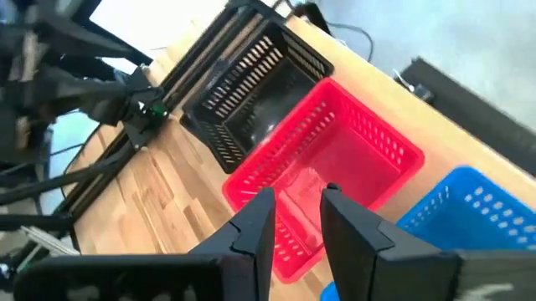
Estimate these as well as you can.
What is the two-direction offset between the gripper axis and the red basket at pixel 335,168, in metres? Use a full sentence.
In the end effector's frame, pointing the fingers straight at the red basket at pixel 335,168 calls for a shift of 0.055 m to the right and 0.063 m down.

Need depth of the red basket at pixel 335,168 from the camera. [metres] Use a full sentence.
From the look of it, the red basket at pixel 335,168 is 0.288 m from the camera.

